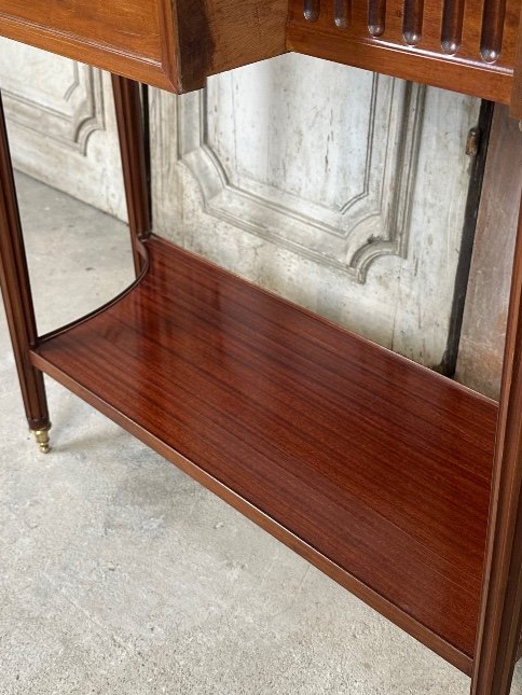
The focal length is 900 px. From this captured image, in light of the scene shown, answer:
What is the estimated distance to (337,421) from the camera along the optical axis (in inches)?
50.4

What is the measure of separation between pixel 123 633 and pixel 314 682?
25 centimetres

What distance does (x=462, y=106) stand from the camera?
1.26 metres

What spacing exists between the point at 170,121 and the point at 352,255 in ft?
1.66

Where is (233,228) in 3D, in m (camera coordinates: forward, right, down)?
(1.78, -0.05, -0.24)

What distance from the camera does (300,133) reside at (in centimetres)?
154

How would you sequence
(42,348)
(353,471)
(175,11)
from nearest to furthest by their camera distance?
1. (175,11)
2. (353,471)
3. (42,348)

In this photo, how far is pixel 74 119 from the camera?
2147 mm

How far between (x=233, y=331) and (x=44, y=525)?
0.41 m

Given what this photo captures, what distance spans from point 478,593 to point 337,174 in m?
0.75

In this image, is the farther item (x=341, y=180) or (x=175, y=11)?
(x=341, y=180)

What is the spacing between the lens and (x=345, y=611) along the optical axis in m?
1.23

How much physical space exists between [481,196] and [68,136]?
125cm

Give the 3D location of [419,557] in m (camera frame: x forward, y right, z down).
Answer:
(1.07, 0.18, 0.24)

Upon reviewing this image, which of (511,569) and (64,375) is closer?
(511,569)

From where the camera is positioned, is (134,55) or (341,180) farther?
(341,180)

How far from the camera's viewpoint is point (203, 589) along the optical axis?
126 centimetres

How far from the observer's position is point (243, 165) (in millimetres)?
1688

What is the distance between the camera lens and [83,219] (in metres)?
2.22

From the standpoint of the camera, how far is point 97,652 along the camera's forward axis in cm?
118

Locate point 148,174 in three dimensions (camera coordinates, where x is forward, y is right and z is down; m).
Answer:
(1.92, -0.24, -0.37)

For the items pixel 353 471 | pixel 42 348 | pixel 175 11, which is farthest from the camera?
pixel 42 348

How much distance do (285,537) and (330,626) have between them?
7.4 inches
